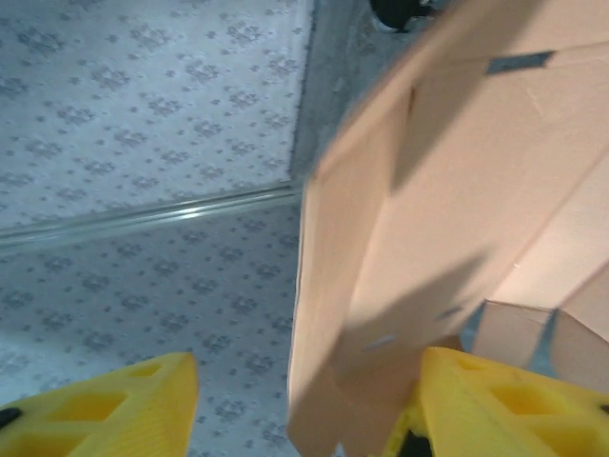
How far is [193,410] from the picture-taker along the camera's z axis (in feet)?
0.302

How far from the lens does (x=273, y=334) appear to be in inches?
27.28

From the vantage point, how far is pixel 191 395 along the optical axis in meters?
0.091

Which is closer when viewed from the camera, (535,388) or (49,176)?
(535,388)

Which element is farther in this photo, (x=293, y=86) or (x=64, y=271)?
(x=64, y=271)

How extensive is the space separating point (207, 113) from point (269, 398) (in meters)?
0.498

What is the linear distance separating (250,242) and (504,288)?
63.2 cm

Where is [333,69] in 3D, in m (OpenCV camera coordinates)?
(0.038, -0.217, 0.505)

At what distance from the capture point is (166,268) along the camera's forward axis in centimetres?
73.9

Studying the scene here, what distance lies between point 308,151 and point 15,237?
584 millimetres

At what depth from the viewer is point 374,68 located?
16.05 inches

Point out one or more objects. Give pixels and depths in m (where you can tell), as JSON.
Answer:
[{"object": "silver metal rail", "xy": [152, 218], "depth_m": 0.780}, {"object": "thin salmon-tan cardboard box", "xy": [456, 190]}]

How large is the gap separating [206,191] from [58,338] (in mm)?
382

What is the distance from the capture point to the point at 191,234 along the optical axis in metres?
0.787

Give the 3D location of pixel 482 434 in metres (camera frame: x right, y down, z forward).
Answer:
(0.031, 0.036, 0.064)

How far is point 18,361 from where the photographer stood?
613 millimetres

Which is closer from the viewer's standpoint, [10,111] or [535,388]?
[535,388]

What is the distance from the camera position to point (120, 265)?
2.389 ft
